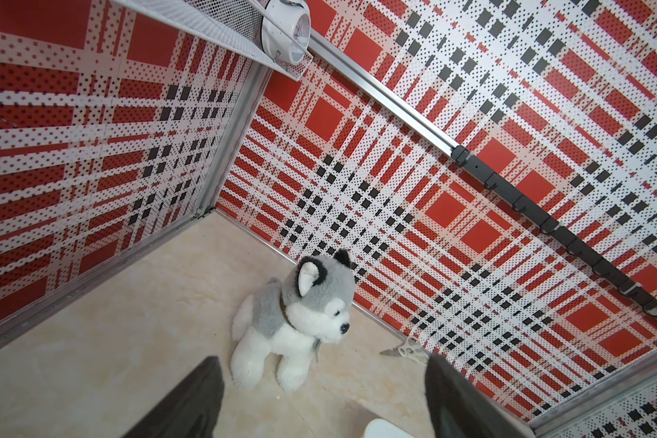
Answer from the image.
Query: Is the gap between the fingertips and the plush dog near (294, 317) smaller than 120 millimetres?
Result: No.
